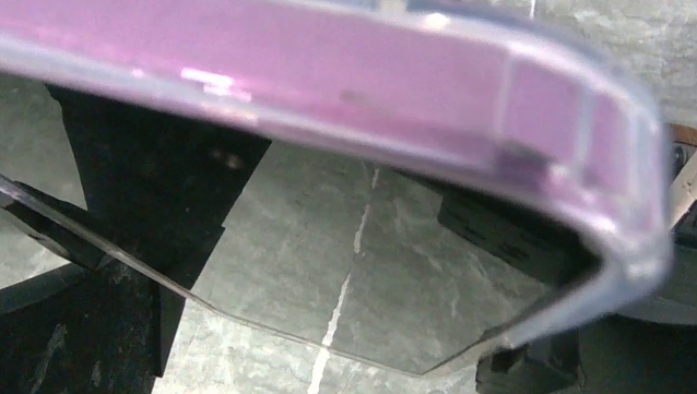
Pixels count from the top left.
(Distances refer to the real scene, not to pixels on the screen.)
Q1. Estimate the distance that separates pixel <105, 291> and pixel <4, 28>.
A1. ~0.062 m

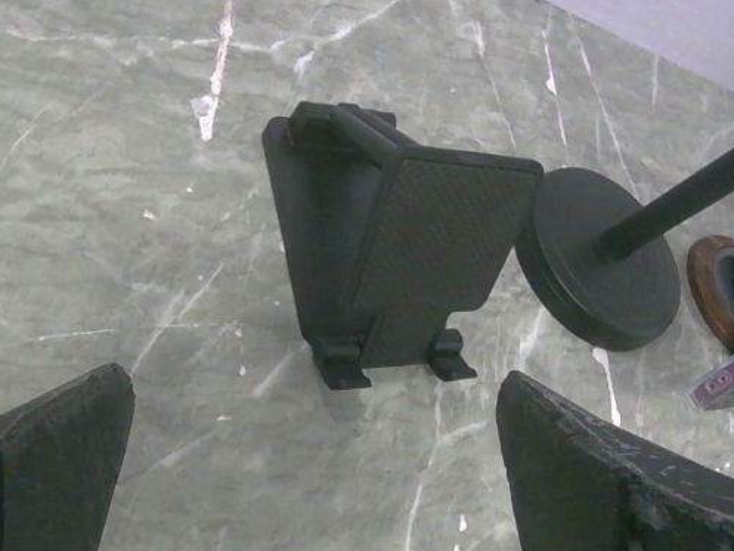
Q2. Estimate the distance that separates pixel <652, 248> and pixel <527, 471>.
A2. ~0.297 m

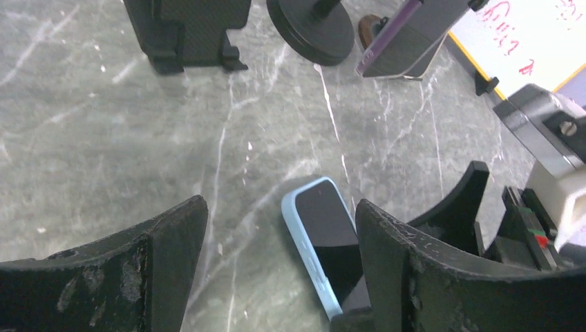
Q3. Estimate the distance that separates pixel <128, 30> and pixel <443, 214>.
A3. ~0.264 m

